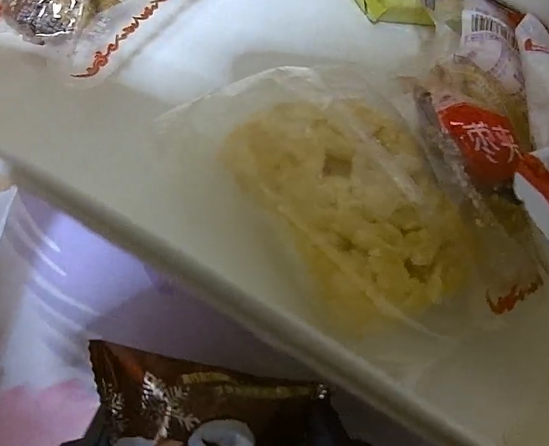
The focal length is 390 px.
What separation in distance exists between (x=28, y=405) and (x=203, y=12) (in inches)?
5.92

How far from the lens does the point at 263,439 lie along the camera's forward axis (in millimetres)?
92

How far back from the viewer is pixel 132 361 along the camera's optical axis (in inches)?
3.44

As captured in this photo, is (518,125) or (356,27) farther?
(356,27)

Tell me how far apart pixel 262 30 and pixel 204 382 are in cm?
12.0

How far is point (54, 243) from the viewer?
0.346 ft

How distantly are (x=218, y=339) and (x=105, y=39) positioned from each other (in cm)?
11.3

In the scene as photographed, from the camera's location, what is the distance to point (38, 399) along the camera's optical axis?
9.2 centimetres

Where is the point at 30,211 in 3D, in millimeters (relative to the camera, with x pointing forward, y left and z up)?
(107, 77, 7)

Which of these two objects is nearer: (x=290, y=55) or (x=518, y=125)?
(x=518, y=125)

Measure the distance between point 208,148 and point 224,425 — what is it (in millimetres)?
78

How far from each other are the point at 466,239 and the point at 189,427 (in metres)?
0.092

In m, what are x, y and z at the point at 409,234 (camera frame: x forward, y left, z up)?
(0.101, -0.036, -0.002)

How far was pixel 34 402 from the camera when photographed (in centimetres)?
9.2

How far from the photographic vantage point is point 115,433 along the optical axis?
0.267 ft

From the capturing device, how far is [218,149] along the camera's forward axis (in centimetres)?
11.3

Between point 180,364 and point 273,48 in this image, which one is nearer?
point 180,364

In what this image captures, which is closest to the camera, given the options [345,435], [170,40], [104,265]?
[345,435]

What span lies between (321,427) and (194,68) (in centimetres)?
11.6

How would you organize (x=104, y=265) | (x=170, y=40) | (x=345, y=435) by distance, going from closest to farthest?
1. (x=345, y=435)
2. (x=104, y=265)
3. (x=170, y=40)

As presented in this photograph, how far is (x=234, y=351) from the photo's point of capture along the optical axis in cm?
10.4

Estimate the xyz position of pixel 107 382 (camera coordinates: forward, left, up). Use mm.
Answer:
(84, 41, -39)

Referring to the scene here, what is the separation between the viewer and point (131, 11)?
0.420ft
